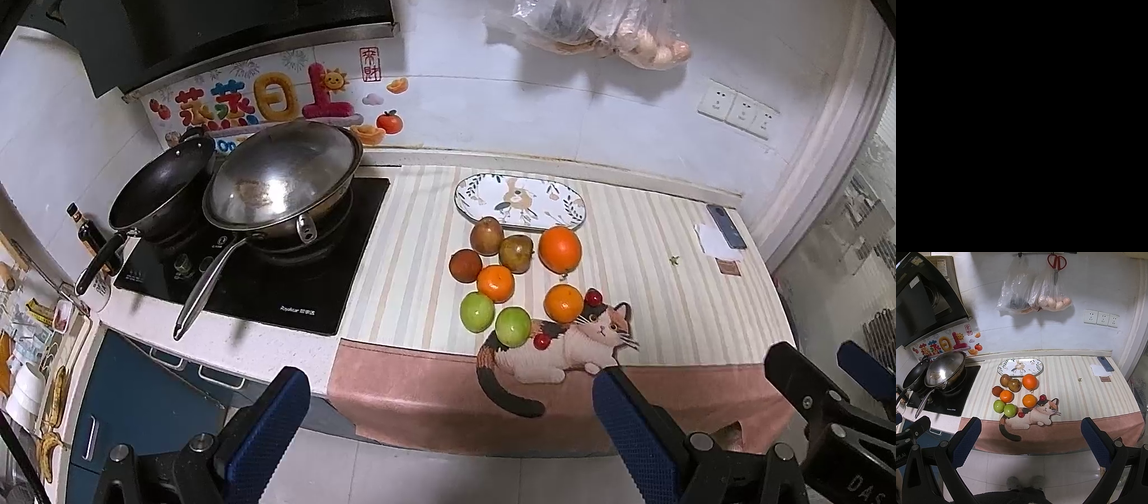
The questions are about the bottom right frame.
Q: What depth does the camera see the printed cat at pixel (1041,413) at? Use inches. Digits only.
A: 20.5
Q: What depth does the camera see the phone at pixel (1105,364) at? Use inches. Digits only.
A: 26.8
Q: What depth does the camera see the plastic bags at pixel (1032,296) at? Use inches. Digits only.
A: 17.9
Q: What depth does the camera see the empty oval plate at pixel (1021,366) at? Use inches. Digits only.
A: 29.6
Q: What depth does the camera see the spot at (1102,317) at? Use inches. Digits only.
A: 21.6
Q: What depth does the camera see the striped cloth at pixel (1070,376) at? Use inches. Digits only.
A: 25.7
